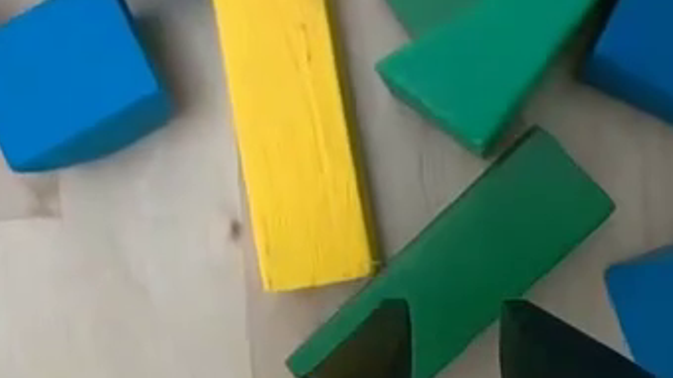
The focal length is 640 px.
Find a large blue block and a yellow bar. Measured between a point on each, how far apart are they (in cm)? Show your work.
Large blue block: at (60, 74), depth: about 13.3 cm
Yellow bar: at (293, 111), depth: about 13.3 cm
Gap in the image plane: about 4.9 cm
Depth gap = 13.3 - 13.3 = 0.0 cm
Straight-line distance = sqrt(gap in the image plane^2 + depth gap^2) = sqrt(4.9^2 + 0.0^2) = 4.9 cm
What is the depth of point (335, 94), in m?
0.13
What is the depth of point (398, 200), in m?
0.15
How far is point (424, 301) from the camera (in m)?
0.13
